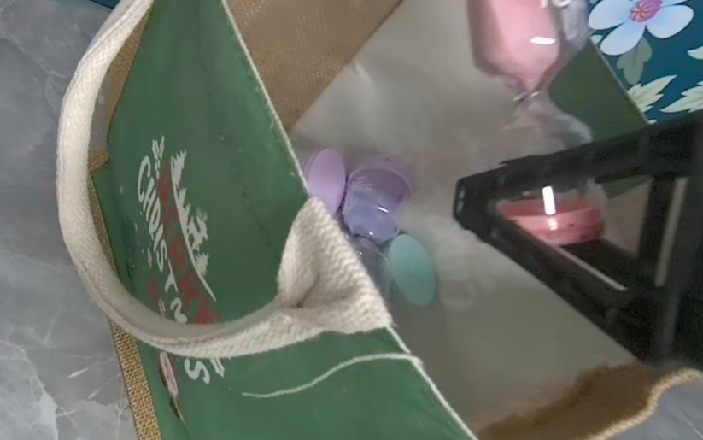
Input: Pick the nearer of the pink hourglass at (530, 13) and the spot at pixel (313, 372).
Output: The spot at pixel (313, 372) is closest.
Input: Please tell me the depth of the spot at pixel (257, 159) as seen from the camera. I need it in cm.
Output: I'd estimate 18.2 cm.
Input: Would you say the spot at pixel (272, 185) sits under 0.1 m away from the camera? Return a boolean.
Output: false
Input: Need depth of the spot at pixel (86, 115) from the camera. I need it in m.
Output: About 0.235 m from the camera.
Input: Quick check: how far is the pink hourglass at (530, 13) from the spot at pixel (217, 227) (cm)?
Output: About 13.4 cm, straight-line.
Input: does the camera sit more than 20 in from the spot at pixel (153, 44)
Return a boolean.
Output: false
